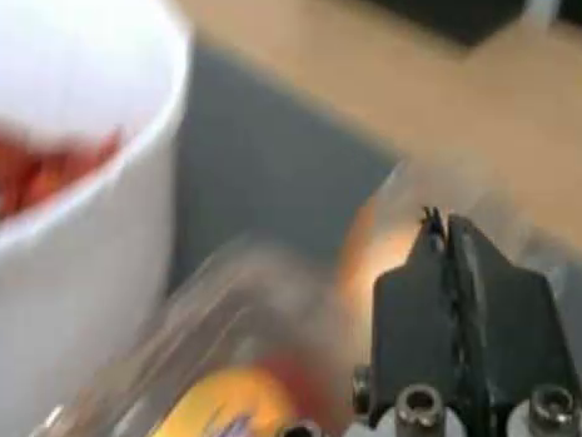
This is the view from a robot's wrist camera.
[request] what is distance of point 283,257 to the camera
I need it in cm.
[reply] 33.6 centimeters
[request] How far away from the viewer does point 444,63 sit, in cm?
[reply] 51.0 centimeters
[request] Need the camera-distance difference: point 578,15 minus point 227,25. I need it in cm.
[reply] 12.3 centimeters
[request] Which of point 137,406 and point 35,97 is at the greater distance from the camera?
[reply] Point 35,97
